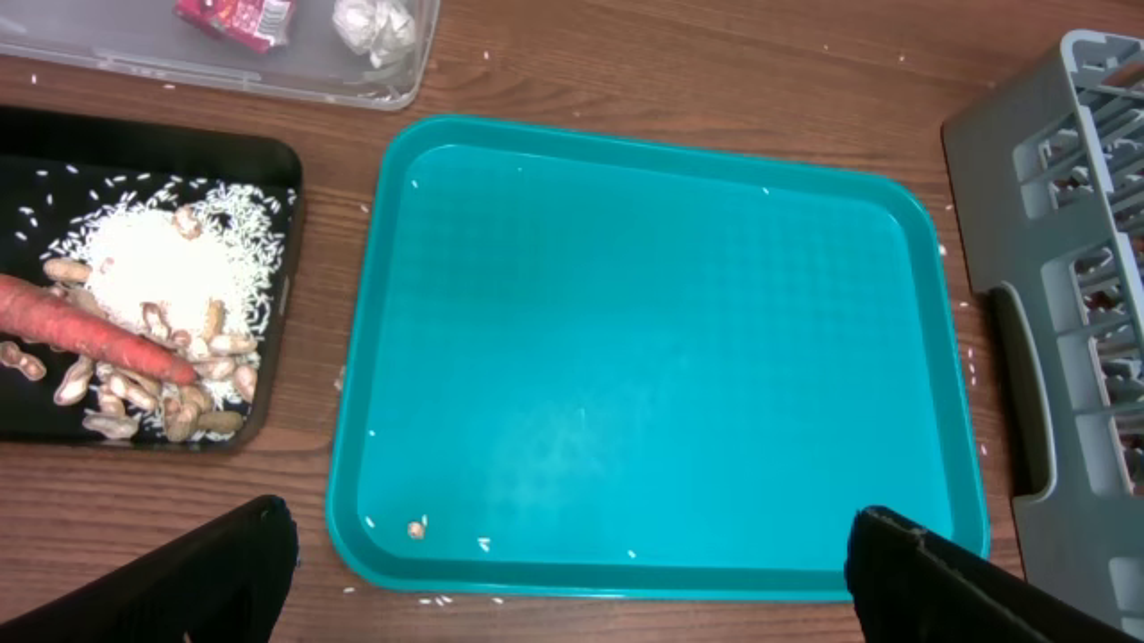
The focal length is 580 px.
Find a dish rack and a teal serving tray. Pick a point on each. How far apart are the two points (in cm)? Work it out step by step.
Dish rack: pixel (1046, 141), depth ≈ 40.8 cm
Teal serving tray: pixel (653, 372), depth ≈ 38.3 cm
Offset across the image ≈ 32.7 cm
Depth offset = 40.8 − 38.3 = 2.5 cm
Straight-line distance = √(offset across the image² + depth offset²) = √(32.7² + 2.5²) = 32.8 cm
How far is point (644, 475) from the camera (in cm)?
36.2
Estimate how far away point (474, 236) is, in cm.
39.1
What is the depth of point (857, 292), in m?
0.430
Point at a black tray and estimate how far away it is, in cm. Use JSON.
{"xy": [49, 141], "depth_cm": 34.4}
